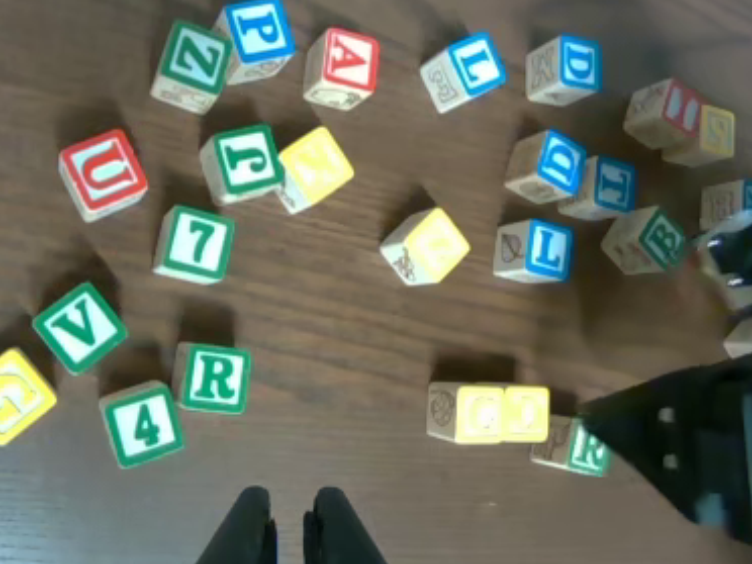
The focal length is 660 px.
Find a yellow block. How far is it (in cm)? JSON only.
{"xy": [437, 247], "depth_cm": 34.8}
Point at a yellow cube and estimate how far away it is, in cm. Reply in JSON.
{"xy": [316, 168], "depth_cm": 32.6}
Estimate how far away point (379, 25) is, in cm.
37.8
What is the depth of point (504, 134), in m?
0.40
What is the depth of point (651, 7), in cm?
45.2
